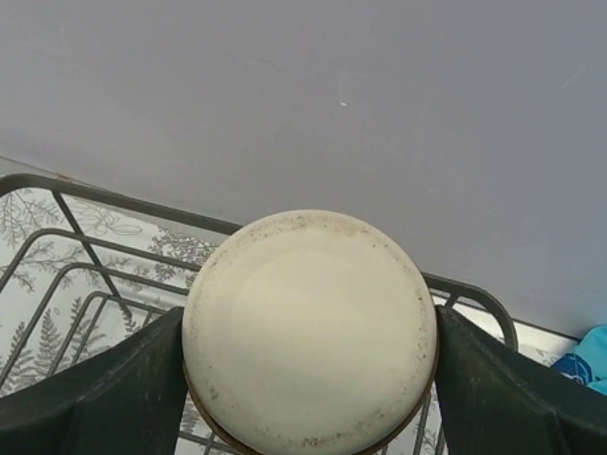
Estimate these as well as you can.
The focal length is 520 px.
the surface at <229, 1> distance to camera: 22.5 centimetres
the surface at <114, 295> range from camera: 34.0 centimetres
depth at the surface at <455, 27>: 19.9 centimetres
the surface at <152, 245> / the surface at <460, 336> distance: 27.7 centimetres
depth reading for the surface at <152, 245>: 35.9 centimetres
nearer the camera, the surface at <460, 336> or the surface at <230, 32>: The surface at <460, 336>
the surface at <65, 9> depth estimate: 25.9 centimetres
